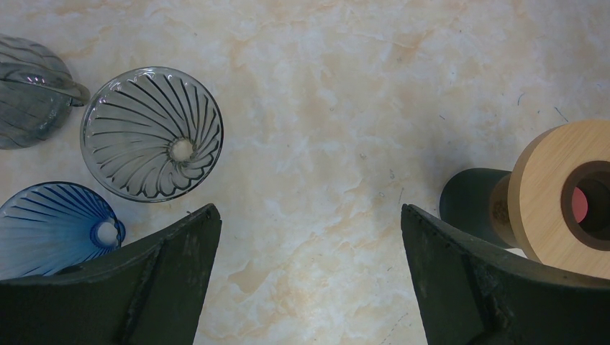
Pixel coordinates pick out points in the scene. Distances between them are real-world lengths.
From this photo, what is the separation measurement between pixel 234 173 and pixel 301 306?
0.512ft

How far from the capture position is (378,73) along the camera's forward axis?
0.356 meters

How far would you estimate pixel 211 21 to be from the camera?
34.4cm

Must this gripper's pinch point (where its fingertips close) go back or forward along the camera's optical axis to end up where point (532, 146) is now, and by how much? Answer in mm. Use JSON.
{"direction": "forward", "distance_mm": 64}

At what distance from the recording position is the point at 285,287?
0.324 m

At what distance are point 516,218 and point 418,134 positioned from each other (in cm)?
16.5

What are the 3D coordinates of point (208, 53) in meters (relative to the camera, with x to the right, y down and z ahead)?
(-0.112, -0.131, 0.340)

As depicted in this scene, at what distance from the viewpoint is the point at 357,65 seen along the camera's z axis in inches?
13.98

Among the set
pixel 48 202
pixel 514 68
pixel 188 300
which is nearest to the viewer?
pixel 188 300

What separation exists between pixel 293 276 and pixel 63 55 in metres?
0.337

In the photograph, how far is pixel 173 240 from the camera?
0.098 m

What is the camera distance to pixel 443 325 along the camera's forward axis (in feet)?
0.334

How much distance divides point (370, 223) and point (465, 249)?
0.250 meters

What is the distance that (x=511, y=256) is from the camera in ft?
0.283

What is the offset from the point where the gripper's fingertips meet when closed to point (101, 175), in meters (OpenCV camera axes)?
(-0.163, -0.017, 0.090)

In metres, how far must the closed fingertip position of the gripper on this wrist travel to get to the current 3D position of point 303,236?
0.188

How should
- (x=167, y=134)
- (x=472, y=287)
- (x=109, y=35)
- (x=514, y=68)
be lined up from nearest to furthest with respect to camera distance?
(x=472, y=287) → (x=167, y=134) → (x=109, y=35) → (x=514, y=68)

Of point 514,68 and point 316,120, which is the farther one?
point 514,68

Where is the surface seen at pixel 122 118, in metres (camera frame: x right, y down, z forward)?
(-0.161, -0.046, 0.264)

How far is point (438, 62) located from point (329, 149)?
169mm

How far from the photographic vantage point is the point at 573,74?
1.247 feet

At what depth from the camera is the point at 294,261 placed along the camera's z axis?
32.7cm

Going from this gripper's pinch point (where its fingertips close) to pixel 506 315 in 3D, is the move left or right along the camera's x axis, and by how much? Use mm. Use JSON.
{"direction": "right", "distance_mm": 44}

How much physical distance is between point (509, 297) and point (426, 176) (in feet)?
0.968

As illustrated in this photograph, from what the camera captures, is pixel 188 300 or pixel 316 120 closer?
pixel 188 300

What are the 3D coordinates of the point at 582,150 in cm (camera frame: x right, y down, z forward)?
(18.7, -1.5, 21.1)

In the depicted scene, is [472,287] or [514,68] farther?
[514,68]
